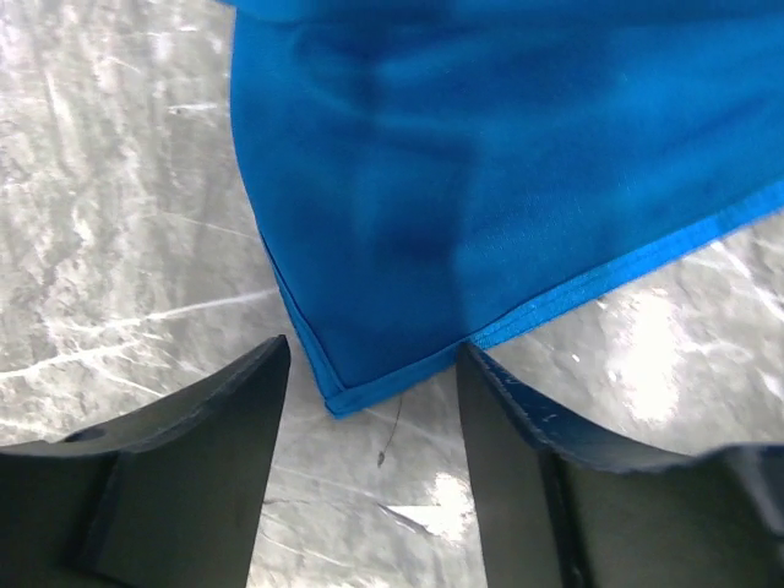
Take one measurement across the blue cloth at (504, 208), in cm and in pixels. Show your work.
Physical span ~ 15.6 cm
Edges: (252, 208), (776, 208)
Apparent span = 776 - 252 = 524 px
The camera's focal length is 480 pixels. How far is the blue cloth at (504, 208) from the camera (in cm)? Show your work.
Distance from the camera = focal length * physical span / apparent span = 480 * 15.6 / 524 = 14.3 cm
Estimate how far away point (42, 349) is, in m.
0.17
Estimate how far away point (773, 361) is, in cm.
14.1
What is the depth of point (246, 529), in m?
0.11
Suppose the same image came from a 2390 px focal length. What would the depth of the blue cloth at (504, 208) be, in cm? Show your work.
Distance from the camera = focal length * physical span / apparent span = 2390 * 15.6 / 524 = 71.2 cm
